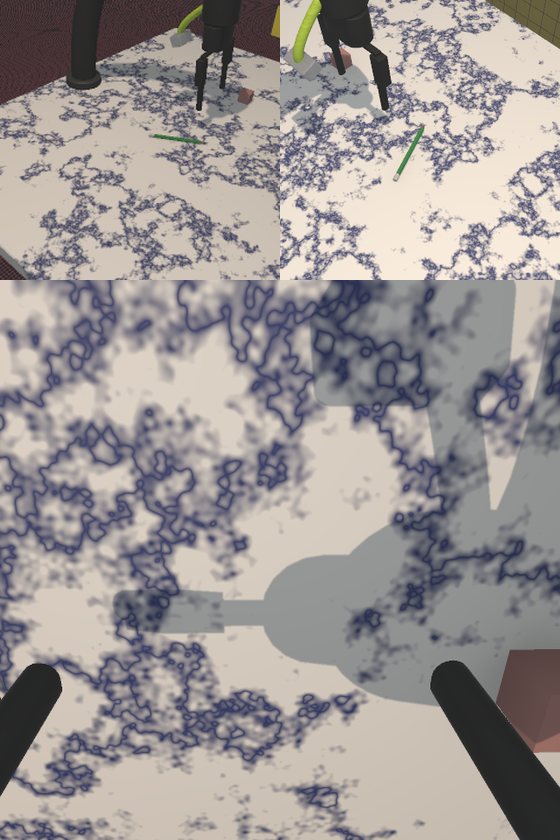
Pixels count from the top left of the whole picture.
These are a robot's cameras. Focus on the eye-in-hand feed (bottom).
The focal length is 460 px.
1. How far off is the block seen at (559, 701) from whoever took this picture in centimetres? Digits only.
17.0
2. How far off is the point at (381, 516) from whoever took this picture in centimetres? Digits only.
16.5
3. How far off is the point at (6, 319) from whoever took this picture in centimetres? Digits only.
13.1
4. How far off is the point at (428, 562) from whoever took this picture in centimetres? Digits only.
17.4
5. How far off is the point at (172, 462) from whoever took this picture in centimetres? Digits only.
15.1
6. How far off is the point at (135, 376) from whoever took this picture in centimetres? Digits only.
14.0
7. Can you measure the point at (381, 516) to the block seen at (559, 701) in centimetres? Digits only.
9.2
